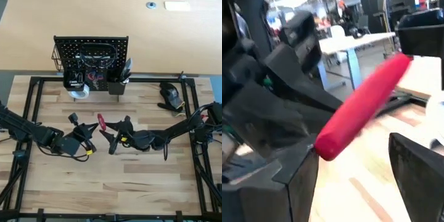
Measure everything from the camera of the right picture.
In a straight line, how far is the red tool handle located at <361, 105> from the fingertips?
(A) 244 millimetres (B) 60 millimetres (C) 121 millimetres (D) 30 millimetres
(D)
